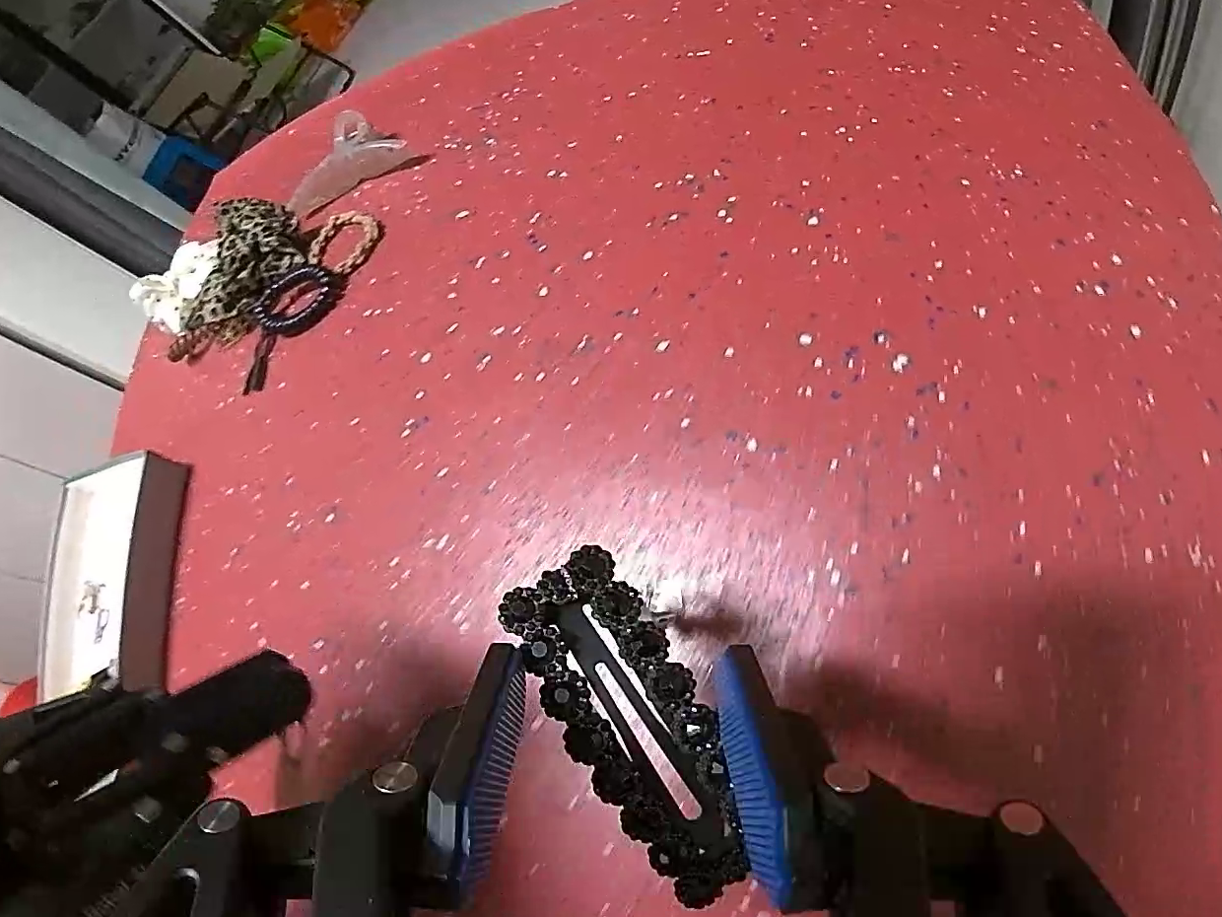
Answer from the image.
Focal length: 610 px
Operator: 1 cm of clearance, enough for the black beaded hair clip near x=625, y=703? (Y/N)
Robot: N
Operator: What's the distance from my viewpoint to the black beaded hair clip near x=625, y=703? Tell me briefly.
Robot: The depth of the black beaded hair clip near x=625, y=703 is 11.9 cm.
